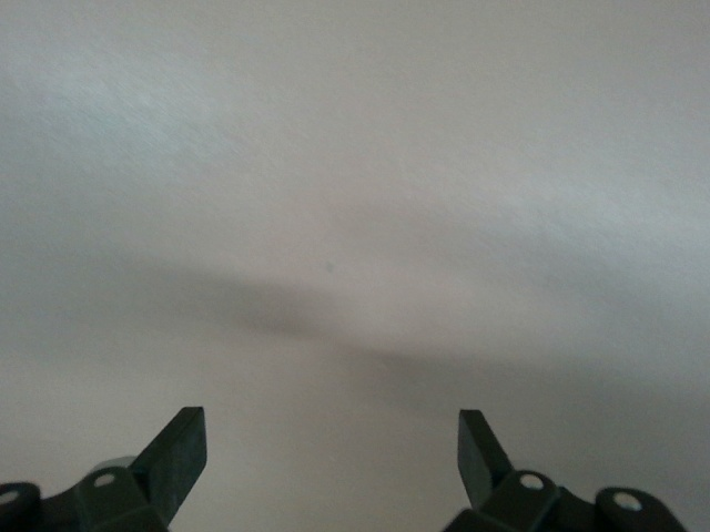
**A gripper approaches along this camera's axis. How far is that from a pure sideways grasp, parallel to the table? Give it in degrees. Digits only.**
79

